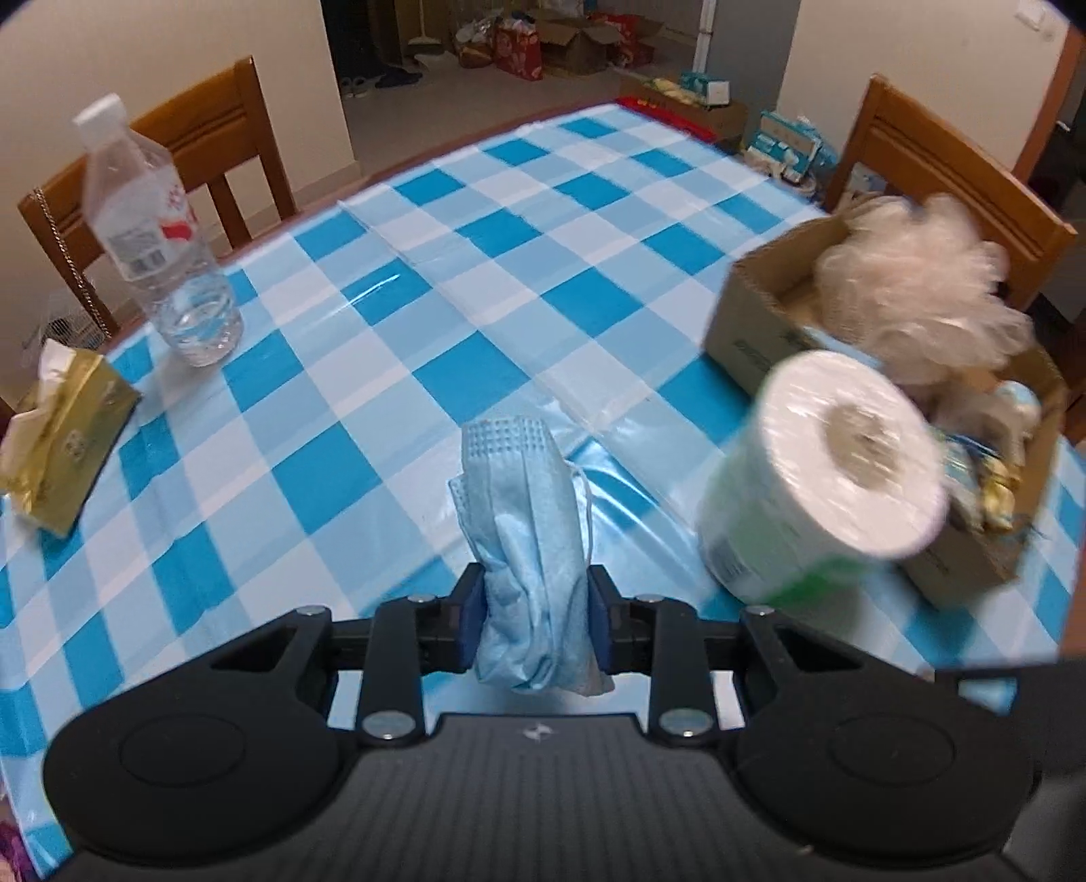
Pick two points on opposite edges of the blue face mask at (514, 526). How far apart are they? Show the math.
True size ≈ 8.2 cm
Opposite edges: (494, 420), (546, 688)
Size in the image = √((546 − 494)² + (688 − 420)²) = 273 px
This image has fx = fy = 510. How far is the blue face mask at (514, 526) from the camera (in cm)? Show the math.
Depth = focal length × true size ÷ size in the image = 510 × 8.2 ÷ 273 = 15.3 cm
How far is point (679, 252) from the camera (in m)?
0.393
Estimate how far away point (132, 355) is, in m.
0.343
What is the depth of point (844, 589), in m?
0.253
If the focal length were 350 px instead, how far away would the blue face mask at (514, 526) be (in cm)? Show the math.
Depth = focal length × true size ÷ size in the image = 350 × 8.2 ÷ 273 = 10.5 cm
